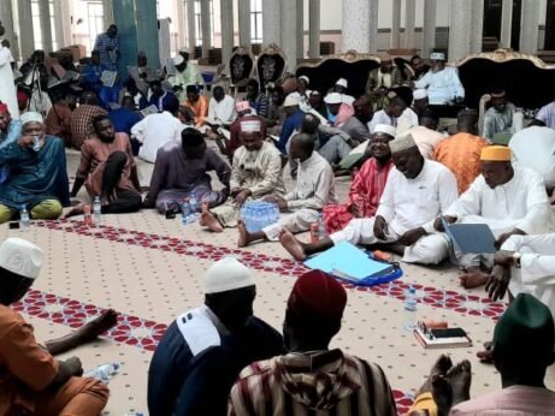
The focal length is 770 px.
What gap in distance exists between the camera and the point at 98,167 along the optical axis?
22.7 ft

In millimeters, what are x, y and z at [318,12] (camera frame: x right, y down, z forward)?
(1097, -5257, 20586)

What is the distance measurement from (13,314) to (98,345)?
131 centimetres

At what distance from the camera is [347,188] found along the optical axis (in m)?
7.57

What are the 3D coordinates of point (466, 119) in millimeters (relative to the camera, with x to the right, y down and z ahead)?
(1700, -796, 6919)

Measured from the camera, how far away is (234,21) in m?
25.1

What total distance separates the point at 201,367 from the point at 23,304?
2.46m

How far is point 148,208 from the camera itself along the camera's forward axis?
22.5 ft

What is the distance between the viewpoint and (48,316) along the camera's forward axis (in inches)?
168

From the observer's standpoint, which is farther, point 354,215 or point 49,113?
point 49,113

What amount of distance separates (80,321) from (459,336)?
2016 mm

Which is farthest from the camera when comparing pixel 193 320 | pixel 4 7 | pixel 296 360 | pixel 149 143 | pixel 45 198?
pixel 4 7

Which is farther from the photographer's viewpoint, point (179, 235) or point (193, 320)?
point (179, 235)

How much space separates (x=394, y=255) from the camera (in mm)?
5332

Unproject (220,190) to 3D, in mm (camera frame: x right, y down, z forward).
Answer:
(-524, -161, 7062)

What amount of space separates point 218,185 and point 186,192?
1.04 meters

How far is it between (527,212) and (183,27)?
977 inches

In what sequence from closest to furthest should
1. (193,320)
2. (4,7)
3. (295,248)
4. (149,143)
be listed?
(193,320) < (295,248) < (149,143) < (4,7)

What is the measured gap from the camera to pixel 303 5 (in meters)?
23.7

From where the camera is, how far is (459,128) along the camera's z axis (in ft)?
23.4

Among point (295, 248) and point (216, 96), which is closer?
point (295, 248)

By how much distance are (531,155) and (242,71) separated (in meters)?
7.57

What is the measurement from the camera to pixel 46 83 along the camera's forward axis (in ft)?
39.7
